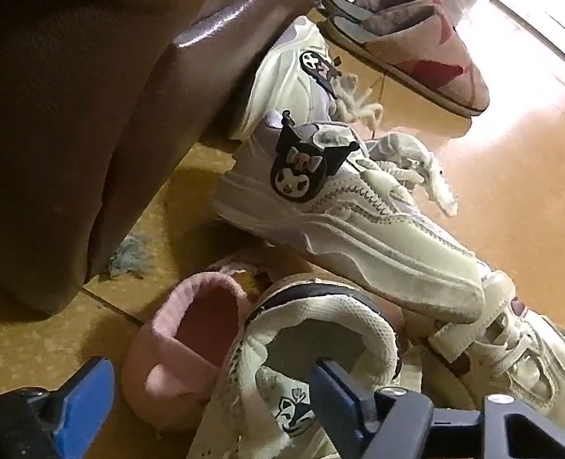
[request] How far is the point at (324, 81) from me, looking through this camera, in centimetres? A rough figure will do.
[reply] 36 centimetres.
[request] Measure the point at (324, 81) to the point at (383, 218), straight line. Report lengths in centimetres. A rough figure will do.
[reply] 18 centimetres.
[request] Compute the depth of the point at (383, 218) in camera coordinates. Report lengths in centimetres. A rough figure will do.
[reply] 22 centimetres.
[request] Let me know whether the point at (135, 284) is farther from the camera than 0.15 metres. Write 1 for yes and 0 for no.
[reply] 1
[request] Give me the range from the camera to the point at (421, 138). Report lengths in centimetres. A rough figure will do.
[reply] 53 centimetres.
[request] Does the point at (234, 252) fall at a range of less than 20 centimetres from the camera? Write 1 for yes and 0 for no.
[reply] 0
